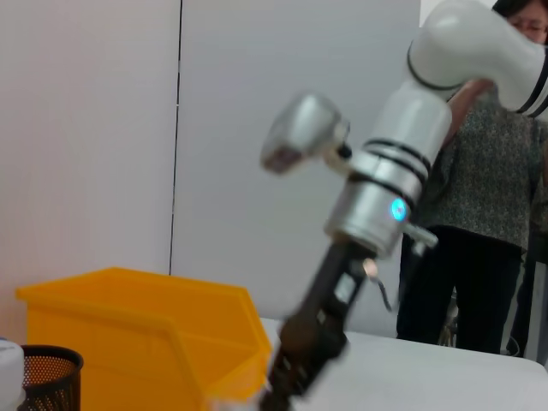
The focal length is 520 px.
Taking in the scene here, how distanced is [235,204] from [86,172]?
0.286 meters

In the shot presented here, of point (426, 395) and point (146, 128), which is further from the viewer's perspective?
point (146, 128)

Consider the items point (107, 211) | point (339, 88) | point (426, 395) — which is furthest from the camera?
point (339, 88)

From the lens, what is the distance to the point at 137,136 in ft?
2.661

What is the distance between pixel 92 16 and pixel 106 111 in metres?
0.124

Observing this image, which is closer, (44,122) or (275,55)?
(44,122)

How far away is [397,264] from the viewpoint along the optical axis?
85.1cm

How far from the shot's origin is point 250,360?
51.0cm

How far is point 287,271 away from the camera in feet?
2.928

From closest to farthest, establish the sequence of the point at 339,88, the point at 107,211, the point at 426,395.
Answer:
1. the point at 426,395
2. the point at 107,211
3. the point at 339,88

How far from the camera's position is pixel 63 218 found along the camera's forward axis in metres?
0.661

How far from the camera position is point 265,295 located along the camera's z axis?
2.966 ft

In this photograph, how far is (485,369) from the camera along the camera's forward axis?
69.5 cm

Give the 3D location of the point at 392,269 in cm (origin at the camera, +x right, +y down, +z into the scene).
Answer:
(20.2, 10.0, 85.0)

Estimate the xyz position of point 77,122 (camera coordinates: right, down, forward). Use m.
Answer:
(-0.245, -0.110, 0.675)

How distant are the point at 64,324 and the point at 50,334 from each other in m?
0.022

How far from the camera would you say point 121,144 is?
0.771 metres

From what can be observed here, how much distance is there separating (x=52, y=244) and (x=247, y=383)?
0.306 m

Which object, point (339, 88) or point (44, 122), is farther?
point (339, 88)

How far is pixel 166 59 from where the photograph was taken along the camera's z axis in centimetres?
88.5

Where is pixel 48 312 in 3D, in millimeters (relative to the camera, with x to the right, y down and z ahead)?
(-207, 98, 495)

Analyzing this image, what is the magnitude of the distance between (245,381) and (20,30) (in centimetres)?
44.3

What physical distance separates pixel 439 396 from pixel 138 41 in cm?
64.3
